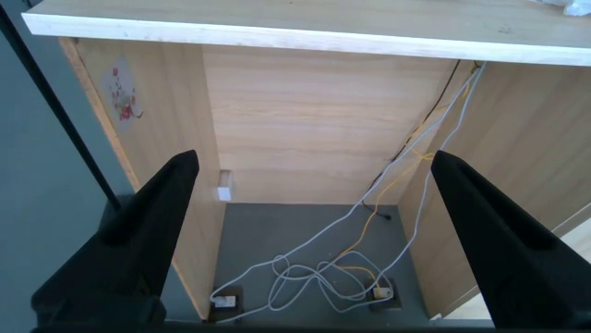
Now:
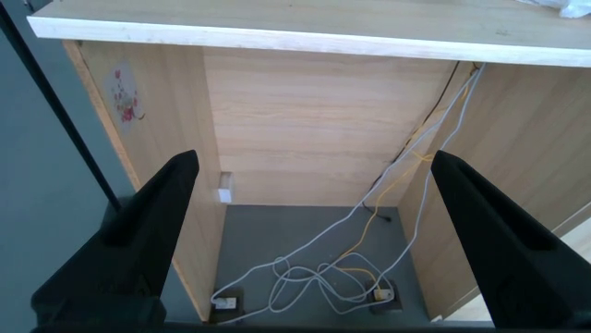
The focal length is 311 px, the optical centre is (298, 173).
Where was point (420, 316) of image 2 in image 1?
[419, 315]
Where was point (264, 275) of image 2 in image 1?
[263, 273]
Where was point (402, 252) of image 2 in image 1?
[401, 250]
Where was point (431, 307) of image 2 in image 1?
[430, 306]
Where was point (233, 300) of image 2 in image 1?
[232, 298]
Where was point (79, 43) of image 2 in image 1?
[76, 41]
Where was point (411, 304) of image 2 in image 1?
[410, 303]
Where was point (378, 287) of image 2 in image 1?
[377, 285]
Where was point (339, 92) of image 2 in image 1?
[339, 91]
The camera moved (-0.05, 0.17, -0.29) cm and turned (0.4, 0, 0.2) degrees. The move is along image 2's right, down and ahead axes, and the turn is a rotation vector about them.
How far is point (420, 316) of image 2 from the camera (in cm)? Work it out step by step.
Same point in image 1: (419, 315)
Lens distortion: small
With the camera's turn undone = (419, 315) rotated by (-0.4, 0, -0.2) degrees = (420, 317)
Shift in y = 317 - 316 = 1 px, too small to triangulate
Depth by eye ≈ 110.4 cm
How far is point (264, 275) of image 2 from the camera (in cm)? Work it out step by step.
Same point in image 1: (263, 273)
Lens distortion: small
With the camera's turn undone = (263, 273) rotated by (-0.4, 0, -0.2) degrees = (263, 276)
Shift in x = 263 - 264 = -1 px, too small to triangulate
Depth by eye ≈ 113.8 cm
